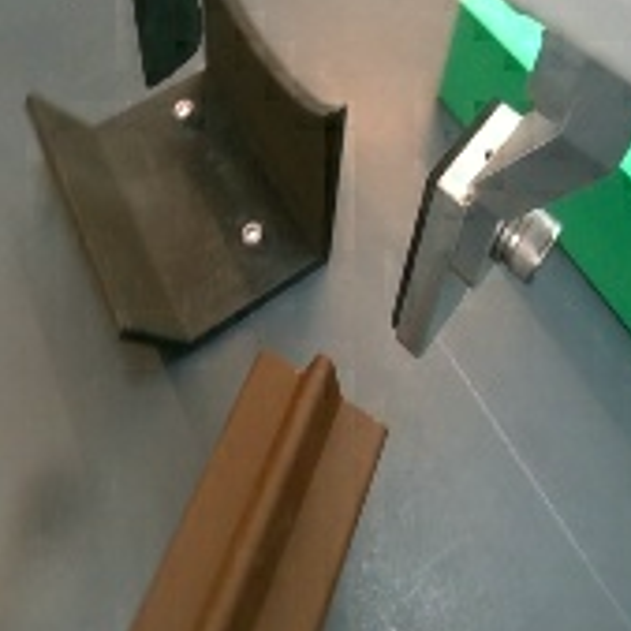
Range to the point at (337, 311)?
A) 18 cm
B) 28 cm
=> B) 28 cm
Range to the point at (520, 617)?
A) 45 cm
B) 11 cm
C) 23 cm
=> C) 23 cm
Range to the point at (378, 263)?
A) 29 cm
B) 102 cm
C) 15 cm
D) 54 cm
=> A) 29 cm
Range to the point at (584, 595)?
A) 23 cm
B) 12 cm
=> A) 23 cm
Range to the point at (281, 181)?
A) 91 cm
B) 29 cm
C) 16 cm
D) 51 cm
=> B) 29 cm
